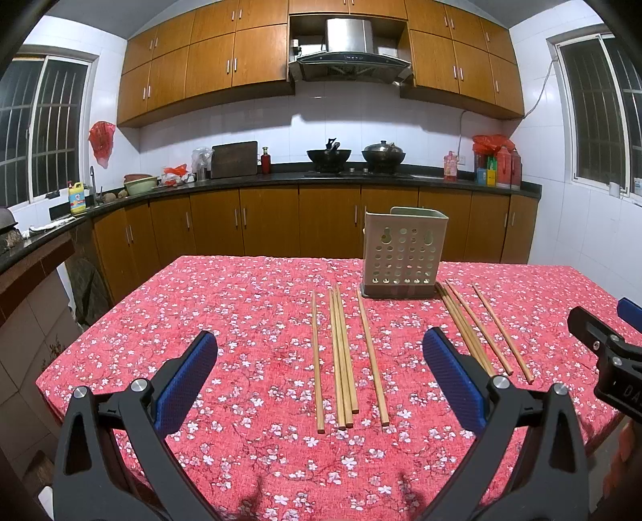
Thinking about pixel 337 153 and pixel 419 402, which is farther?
pixel 337 153

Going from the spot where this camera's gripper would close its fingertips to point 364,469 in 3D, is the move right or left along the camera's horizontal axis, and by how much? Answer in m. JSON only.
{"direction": "right", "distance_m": 0.036}

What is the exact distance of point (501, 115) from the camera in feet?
4.992

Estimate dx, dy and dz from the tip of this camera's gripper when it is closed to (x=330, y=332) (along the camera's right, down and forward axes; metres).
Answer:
(0.014, 0.063, 0.195)

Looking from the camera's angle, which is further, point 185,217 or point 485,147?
point 485,147

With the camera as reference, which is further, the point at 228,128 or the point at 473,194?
the point at 228,128

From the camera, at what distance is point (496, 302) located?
37.0 cm

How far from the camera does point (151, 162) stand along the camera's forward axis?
74.82 inches

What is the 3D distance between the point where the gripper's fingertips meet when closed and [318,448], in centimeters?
13.1

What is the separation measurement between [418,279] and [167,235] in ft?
5.784

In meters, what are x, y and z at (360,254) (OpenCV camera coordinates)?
(0.264, -0.037, 1.605)

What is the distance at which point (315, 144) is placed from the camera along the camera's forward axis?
1873 millimetres

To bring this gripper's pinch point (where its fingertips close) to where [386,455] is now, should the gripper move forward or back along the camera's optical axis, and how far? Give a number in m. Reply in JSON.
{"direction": "forward", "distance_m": 0.025}

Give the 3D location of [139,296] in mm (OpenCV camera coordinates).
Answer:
(-354, 71, 386)

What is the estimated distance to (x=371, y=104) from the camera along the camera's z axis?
1736 mm

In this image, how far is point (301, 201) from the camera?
4.873 ft

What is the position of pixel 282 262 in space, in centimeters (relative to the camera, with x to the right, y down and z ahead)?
(-8.4, 0.4, 55.2)

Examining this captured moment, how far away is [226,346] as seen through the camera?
29.0 cm

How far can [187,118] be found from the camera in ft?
5.796

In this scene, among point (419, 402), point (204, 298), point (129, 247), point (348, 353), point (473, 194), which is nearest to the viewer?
point (419, 402)

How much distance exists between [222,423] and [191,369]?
15.4 cm

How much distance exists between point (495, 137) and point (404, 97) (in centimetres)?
92.5

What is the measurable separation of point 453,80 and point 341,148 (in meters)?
1.113

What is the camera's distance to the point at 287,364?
26.8 cm

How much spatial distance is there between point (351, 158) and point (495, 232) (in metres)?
1.292

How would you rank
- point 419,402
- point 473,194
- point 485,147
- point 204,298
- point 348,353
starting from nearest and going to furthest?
point 419,402 < point 348,353 < point 204,298 < point 473,194 < point 485,147

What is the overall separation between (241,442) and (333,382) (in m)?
0.116
